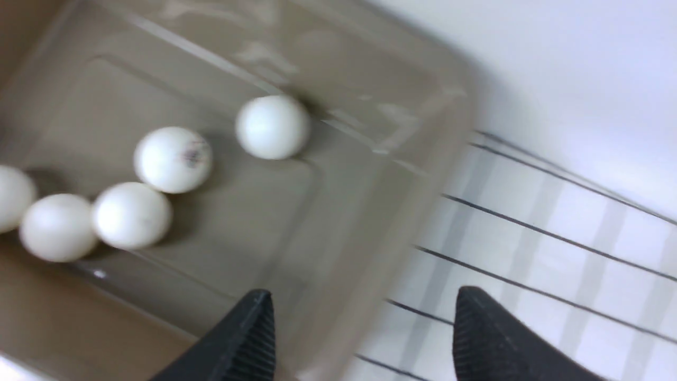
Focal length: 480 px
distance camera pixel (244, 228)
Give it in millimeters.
298
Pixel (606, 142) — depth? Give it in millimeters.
265
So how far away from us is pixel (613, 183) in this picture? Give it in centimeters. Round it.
31
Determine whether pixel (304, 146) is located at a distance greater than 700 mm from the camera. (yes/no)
No
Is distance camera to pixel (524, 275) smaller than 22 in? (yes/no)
Yes
